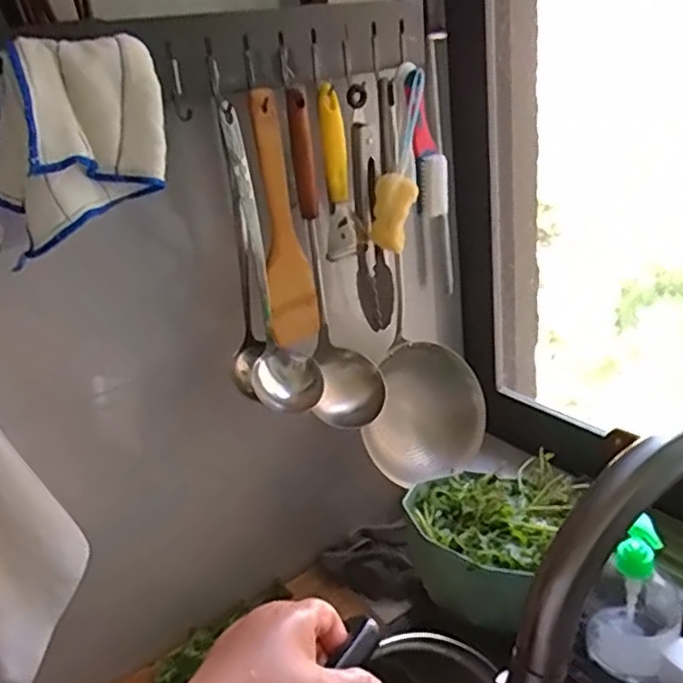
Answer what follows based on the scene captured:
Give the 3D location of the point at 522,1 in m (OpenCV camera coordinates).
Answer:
(0.220, -0.414, 0.788)

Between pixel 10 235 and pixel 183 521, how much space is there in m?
0.386

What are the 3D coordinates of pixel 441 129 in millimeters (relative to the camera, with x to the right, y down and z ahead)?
(117, -248, 757)

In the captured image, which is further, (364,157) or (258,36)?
(364,157)

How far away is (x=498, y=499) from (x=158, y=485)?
0.386 meters

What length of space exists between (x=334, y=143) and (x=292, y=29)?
106 mm

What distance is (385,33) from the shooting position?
639 millimetres

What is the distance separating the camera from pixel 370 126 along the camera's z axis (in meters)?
0.638

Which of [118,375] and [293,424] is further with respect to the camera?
[293,424]

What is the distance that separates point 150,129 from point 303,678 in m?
0.372

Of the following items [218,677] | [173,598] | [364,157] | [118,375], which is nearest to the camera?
[218,677]

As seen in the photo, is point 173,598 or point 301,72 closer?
point 301,72

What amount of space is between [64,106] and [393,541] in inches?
25.73

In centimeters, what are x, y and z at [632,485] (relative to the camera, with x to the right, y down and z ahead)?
(15.1, 7.5, 33.5)

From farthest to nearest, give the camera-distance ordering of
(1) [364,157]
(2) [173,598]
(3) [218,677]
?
1. (2) [173,598]
2. (1) [364,157]
3. (3) [218,677]

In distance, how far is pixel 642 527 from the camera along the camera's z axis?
1.879 feet

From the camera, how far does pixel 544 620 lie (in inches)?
13.15

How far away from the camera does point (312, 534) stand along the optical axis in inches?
32.92

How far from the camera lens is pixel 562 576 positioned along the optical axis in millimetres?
332

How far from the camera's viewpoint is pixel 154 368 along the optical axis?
27.14 inches

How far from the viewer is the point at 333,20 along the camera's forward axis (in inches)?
23.81

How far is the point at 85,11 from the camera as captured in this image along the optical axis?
1.658 ft

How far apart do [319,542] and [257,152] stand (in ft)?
1.659
